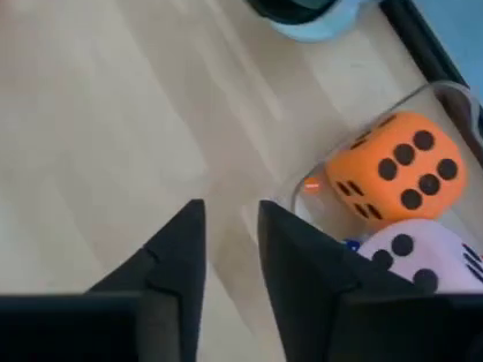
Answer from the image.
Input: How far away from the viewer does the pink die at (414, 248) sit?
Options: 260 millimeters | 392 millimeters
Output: 260 millimeters
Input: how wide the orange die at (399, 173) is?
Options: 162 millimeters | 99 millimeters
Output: 99 millimeters
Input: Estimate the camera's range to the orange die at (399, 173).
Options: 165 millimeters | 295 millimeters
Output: 295 millimeters
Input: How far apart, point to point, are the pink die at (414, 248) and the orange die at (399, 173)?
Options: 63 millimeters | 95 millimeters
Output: 63 millimeters
